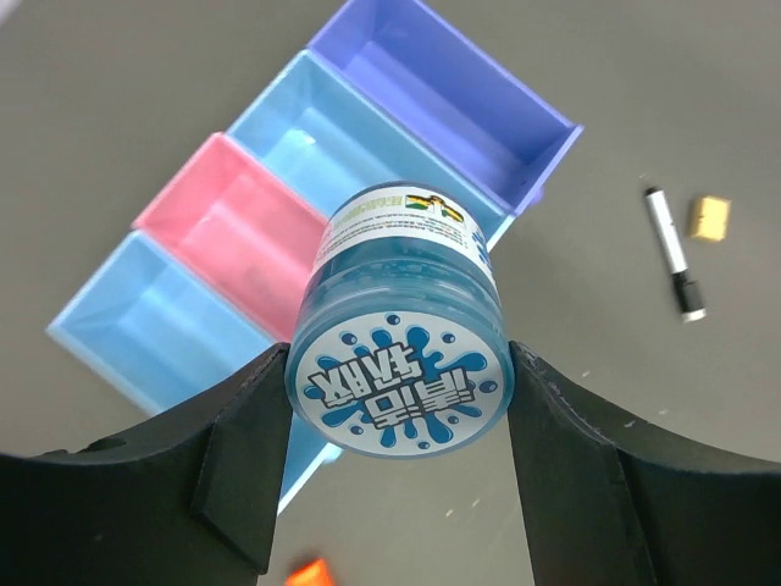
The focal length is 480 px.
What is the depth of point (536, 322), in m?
0.37
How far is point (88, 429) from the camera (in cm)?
32.9
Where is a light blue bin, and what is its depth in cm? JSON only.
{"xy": [321, 137], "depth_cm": 35.7}
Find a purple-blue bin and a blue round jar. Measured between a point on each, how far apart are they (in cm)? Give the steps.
Purple-blue bin: at (392, 48), depth ≈ 36.0 cm
Blue round jar: at (399, 369), depth ≈ 12.4 cm
Offset across the image ≈ 20.6 cm
Depth offset = 36.0 − 12.4 = 23.6 cm
Straight-line distance = √(offset across the image² + depth offset²) = √(20.6² + 23.6²) = 31.3 cm
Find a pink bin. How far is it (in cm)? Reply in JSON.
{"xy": [223, 216], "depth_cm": 34.5}
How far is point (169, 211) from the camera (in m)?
0.29
